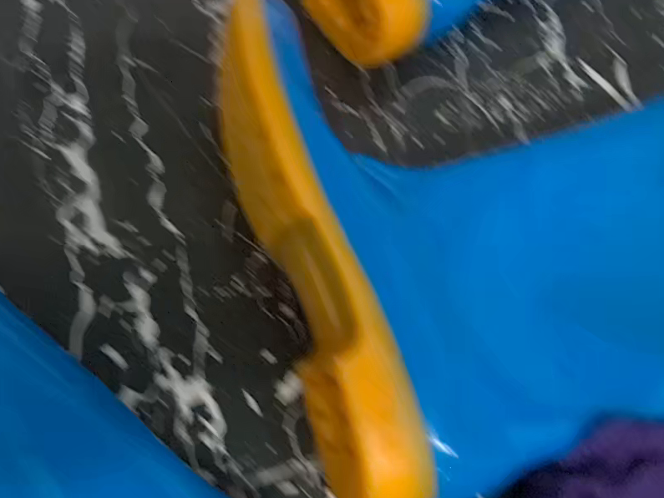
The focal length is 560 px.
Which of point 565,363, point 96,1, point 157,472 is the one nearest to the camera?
point 157,472

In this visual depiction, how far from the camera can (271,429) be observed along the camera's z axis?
26.6cm

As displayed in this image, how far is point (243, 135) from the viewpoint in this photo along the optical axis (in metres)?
0.256

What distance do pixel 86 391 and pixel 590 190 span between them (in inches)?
11.09

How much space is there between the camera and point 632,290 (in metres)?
0.329

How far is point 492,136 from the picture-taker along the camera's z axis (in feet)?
1.202

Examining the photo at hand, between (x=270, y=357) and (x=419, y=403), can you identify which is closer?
(x=419, y=403)

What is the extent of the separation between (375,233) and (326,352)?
5.4 cm

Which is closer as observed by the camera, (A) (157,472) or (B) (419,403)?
(A) (157,472)

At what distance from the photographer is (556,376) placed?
289 mm

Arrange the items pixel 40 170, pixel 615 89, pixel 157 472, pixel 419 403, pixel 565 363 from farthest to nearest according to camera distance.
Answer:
pixel 615 89, pixel 565 363, pixel 40 170, pixel 419 403, pixel 157 472

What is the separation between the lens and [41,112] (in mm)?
281

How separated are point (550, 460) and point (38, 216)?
10.81 inches

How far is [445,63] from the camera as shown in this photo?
1.233ft

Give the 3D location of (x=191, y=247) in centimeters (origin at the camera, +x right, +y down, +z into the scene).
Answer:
(-7.5, -0.1, 28.3)

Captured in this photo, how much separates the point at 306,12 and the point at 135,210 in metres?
0.162

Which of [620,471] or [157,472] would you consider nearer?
[157,472]

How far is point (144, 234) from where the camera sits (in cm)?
27.7

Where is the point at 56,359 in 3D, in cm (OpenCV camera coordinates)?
(-11.8, 4.4, 22.2)

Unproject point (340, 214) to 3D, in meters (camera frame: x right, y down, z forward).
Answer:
(0.001, -0.014, 0.240)

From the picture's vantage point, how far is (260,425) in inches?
10.42

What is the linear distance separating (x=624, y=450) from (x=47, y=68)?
13.88 inches

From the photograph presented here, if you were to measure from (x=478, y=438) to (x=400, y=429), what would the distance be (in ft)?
0.141
